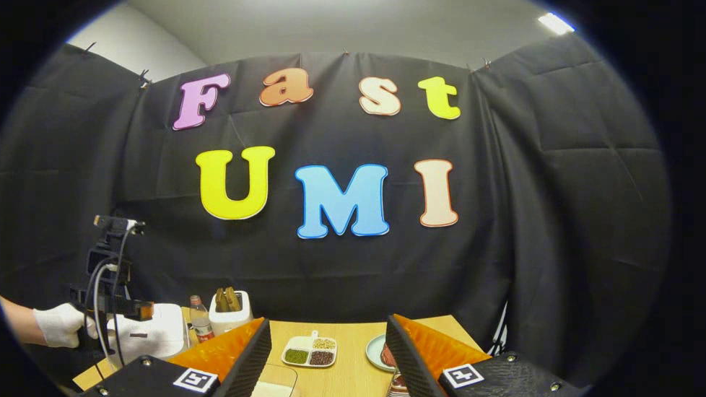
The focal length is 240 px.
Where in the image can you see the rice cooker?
(151,331)

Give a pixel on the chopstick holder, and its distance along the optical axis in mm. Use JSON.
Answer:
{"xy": [397, 385], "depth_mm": 331}

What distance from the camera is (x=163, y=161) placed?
0.762 m

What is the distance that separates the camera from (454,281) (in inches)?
32.88

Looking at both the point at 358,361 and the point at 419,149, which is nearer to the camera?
the point at 358,361

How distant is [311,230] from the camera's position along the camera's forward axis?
82.7 cm

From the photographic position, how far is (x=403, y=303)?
32.39 inches

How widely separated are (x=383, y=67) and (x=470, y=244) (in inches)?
39.01

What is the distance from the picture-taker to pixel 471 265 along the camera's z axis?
84.0 centimetres

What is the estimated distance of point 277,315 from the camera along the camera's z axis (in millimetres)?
772

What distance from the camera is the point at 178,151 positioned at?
778 millimetres

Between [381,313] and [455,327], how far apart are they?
311mm

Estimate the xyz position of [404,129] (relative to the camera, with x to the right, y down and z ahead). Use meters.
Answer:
(0.221, -0.331, 0.921)

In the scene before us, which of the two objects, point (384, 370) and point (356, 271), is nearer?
point (384, 370)

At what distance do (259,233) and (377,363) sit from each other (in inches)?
25.43

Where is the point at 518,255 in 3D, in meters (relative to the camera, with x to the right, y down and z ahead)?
(0.674, 0.228, 0.725)

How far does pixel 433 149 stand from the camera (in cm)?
92.4

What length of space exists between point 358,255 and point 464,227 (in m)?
0.464
